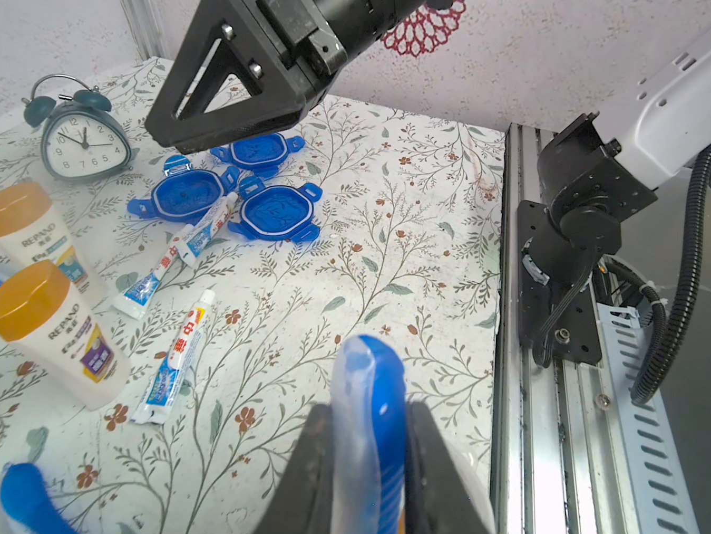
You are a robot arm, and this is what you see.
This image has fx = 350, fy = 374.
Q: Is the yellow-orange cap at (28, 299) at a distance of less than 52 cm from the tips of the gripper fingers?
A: Yes
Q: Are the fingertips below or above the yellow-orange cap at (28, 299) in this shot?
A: Below
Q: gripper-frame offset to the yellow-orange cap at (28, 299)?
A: Left 19.7 cm, down 3.9 cm, forward 9.7 cm
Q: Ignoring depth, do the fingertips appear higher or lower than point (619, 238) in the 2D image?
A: Lower
